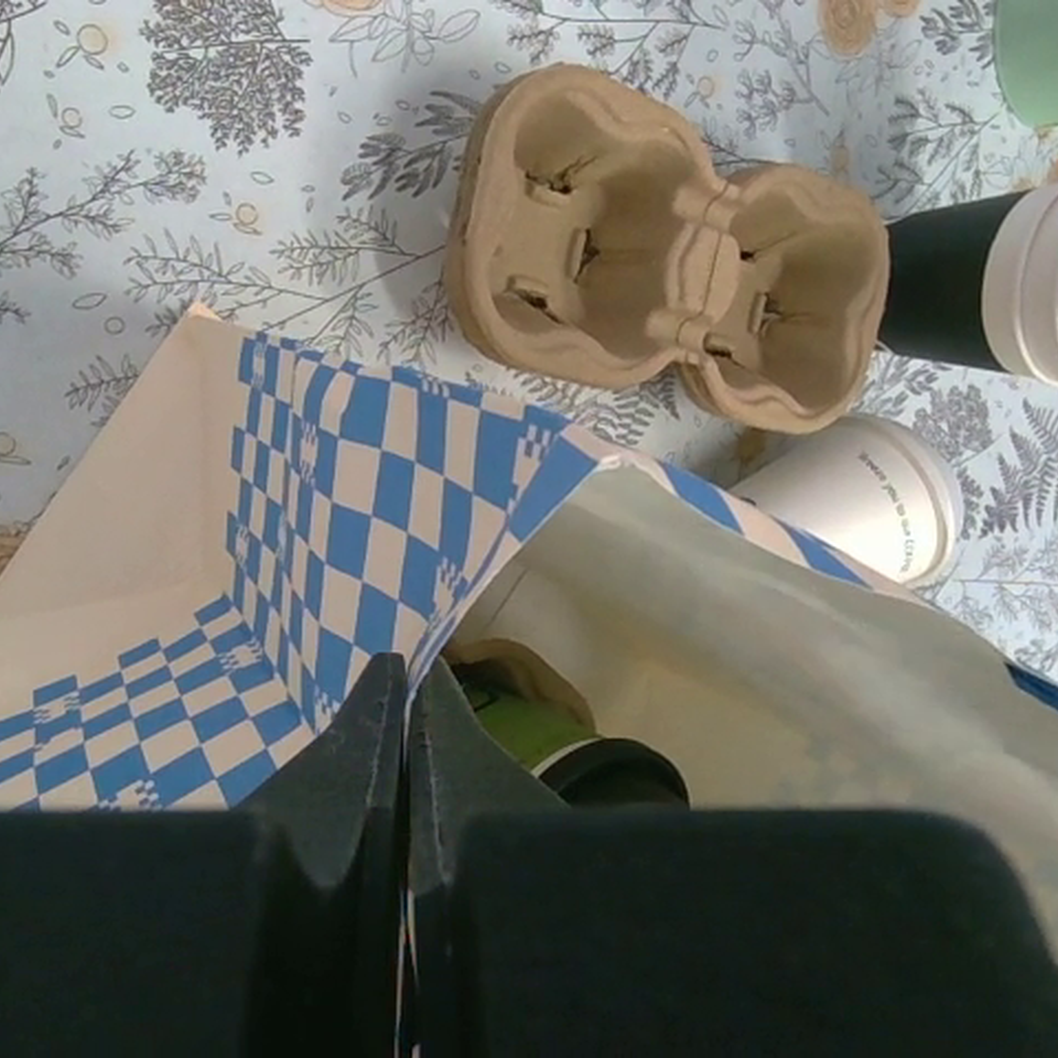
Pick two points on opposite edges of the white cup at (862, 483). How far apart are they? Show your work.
True size ≈ 8.2 cm
Opposite edges: (793, 447), (956, 534)
Size in pixels = √((956 - 793)² + (534 - 447)²) = 185 px
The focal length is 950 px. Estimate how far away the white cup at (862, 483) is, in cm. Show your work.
Distance = focal length × true size / size in pixels = 950 × 8.2 / 185 = 42.1 cm
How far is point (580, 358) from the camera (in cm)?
35.4
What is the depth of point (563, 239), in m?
0.39
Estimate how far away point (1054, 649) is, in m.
0.66
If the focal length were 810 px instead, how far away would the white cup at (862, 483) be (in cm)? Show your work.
Distance = focal length × true size / size in pixels = 810 × 8.2 / 185 = 35.9 cm
